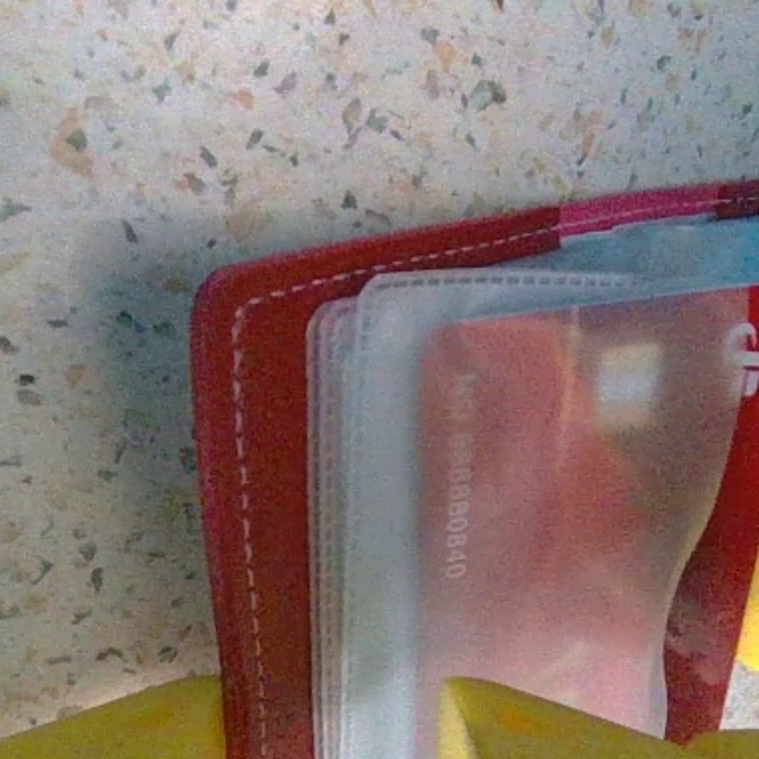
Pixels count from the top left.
How far from the tips of my gripper is the card holder seen at (254,310)?
1) 1.3 inches
2) 3.1 inches
3) 4.9 inches
4) 2.0 inches
Answer: 4
